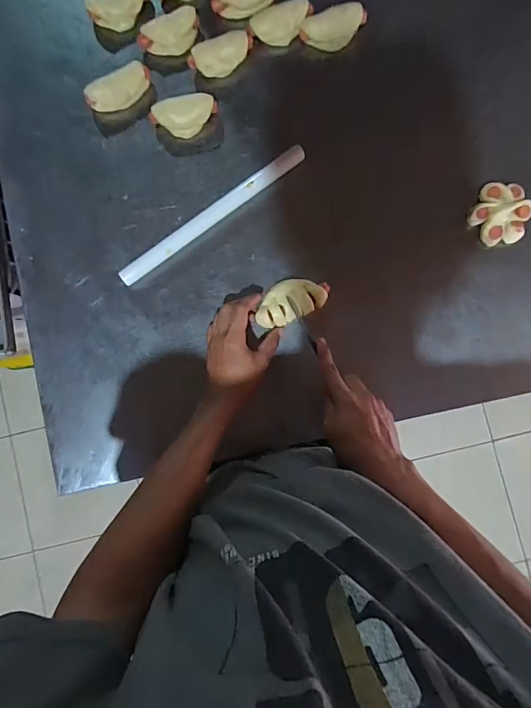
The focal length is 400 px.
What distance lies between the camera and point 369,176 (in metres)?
0.555

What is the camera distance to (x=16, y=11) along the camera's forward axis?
1.889 feet

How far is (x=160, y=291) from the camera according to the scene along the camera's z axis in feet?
1.780

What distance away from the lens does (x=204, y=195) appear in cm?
56.8

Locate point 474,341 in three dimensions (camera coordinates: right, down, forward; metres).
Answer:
(0.280, -0.017, 0.537)

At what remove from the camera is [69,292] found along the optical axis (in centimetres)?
54.1

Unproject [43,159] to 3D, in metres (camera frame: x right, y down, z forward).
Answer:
(-0.308, -0.270, 0.556)

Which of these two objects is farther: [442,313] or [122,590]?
[442,313]

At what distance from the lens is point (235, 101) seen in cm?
56.8

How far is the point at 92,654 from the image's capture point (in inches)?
10.03

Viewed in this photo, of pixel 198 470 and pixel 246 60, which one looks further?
pixel 246 60

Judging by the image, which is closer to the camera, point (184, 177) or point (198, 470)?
point (198, 470)

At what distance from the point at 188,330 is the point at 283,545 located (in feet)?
1.021

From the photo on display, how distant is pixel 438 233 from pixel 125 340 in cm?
44.3

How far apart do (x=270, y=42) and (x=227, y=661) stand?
694 mm

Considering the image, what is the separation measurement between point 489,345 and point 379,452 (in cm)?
24.0

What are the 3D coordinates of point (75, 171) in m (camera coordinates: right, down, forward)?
(-0.263, -0.254, 0.557)

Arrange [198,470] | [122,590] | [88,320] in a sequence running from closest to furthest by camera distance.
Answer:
1. [122,590]
2. [198,470]
3. [88,320]

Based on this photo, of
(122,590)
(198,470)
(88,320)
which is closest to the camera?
(122,590)

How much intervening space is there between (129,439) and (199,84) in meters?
0.509

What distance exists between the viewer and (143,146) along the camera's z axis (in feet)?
1.850

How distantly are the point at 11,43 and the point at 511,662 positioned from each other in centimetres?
86.7

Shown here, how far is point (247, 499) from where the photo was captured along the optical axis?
390mm
